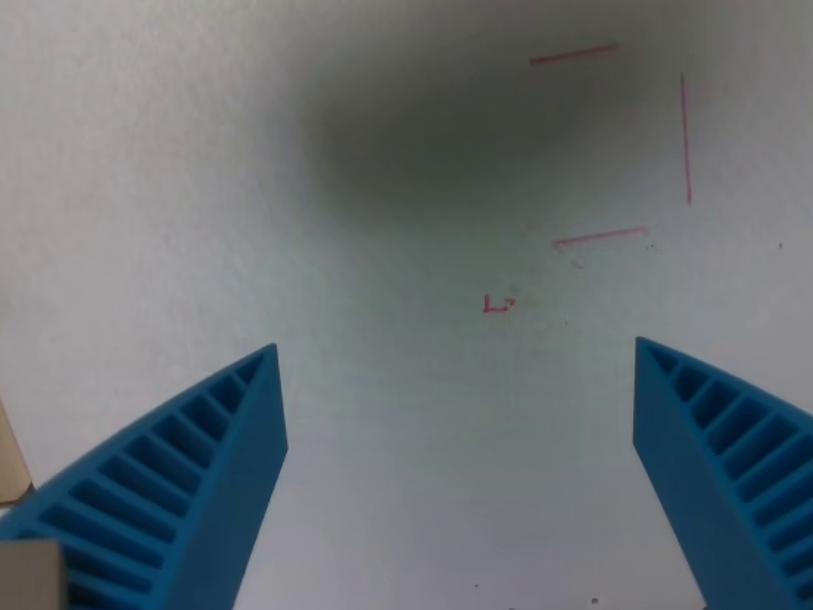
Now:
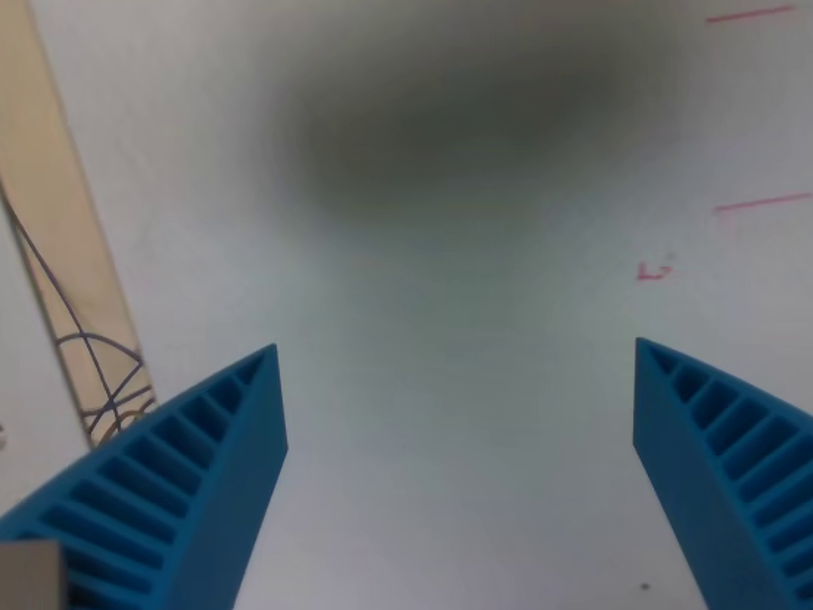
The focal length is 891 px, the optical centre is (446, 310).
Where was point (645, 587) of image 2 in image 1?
out of view
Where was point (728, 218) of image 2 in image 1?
[559, 252]
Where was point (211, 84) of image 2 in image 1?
[36, 130]
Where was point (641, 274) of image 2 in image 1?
[479, 308]
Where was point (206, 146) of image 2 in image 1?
[36, 190]
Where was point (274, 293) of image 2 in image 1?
[116, 333]
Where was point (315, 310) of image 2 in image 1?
[159, 348]
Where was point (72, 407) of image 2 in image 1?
out of view
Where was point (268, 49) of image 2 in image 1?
[90, 95]
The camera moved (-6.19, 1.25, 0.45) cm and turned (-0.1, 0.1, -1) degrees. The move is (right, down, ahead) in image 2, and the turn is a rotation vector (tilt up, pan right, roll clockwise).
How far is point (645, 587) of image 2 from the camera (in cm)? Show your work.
Match in image 1: out of view, so can't triangulate
Depth ≈ 39.7 cm
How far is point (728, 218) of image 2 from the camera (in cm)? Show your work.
Match in image 1: (559, 252)
Lens distortion: small
Without the rotation = (559, 252) rotated by (0.1, -0.1, 1) degrees = (558, 252)
Shift in x = 558 − 728 = -170 px
Pixels from centre = 558 − 446 = 112 px
Depth = (focal length × move right − pixels from centre × move ahead) / shift = (891 × (-6.19) − 112 × 0.45) / (-170) = (-5515.29 − 50.4) / (-170) = -5565.69 / (-170) = 32.7 cm
